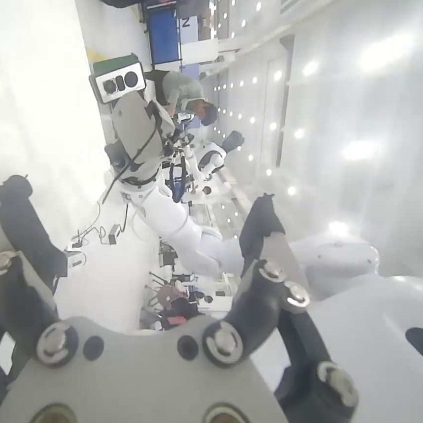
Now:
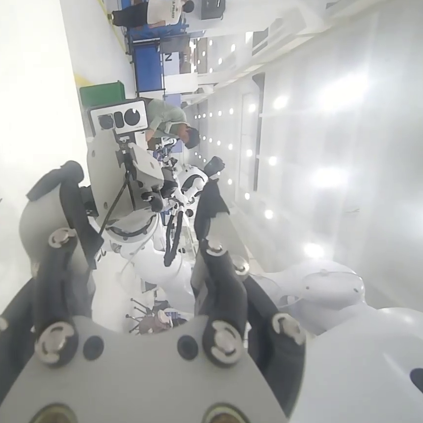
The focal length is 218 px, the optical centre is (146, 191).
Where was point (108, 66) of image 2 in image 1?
[121, 38]
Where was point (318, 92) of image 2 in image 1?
[356, 53]
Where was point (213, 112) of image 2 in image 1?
[235, 82]
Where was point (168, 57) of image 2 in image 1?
[185, 22]
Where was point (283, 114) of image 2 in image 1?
[314, 80]
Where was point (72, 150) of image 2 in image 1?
[88, 127]
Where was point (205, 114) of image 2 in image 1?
[225, 84]
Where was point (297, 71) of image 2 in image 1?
[333, 30]
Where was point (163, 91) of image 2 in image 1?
[180, 62]
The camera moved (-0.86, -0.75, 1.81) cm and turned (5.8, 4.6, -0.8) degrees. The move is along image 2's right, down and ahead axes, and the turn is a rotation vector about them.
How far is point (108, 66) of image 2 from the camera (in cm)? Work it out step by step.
Same point in image 1: (121, 38)
Lens distortion: small
Without the rotation = (121, 38) rotated by (-5.8, -4.6, 0.8) degrees = (107, 67)
Shift in x = 107 - 108 = -1 px, too small to triangulate
Depth ≈ 366.3 cm
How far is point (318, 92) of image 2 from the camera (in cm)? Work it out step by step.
Same point in image 1: (356, 53)
Lens distortion: small
Without the rotation = (356, 53) rotated by (-5.8, -4.6, 0.8) degrees = (316, 92)
Shift in x = 316 - 318 = -2 px, too small to triangulate
Depth ≈ 389.0 cm
